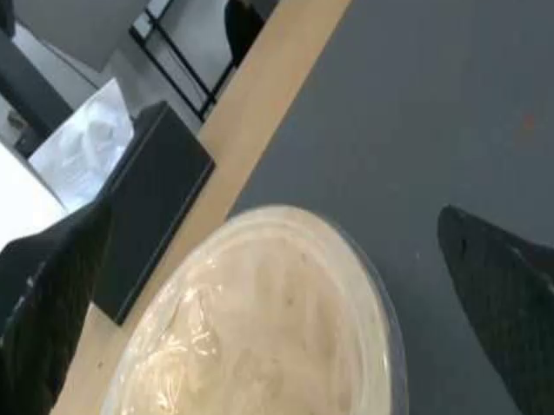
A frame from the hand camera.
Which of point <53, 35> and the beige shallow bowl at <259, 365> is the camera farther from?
Point <53, 35>

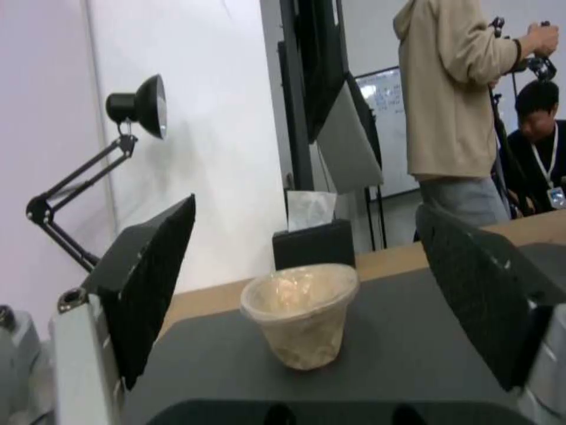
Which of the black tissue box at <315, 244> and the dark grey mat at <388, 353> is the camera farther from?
The black tissue box

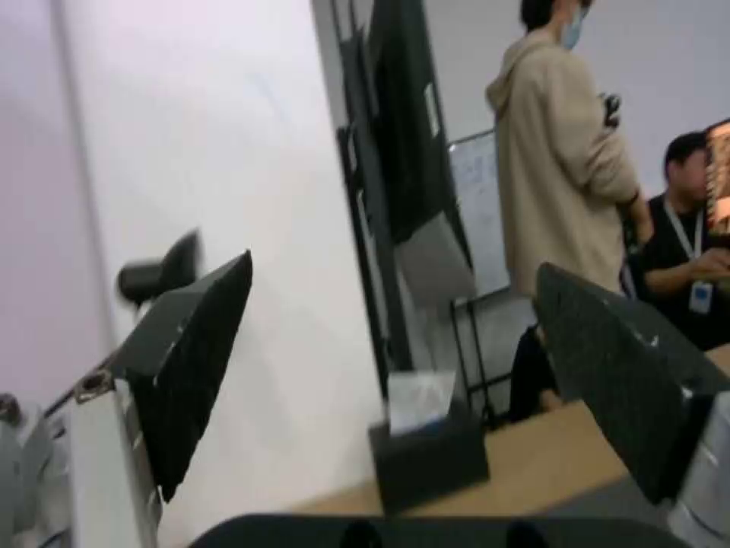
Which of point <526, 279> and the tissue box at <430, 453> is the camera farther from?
Point <526, 279>

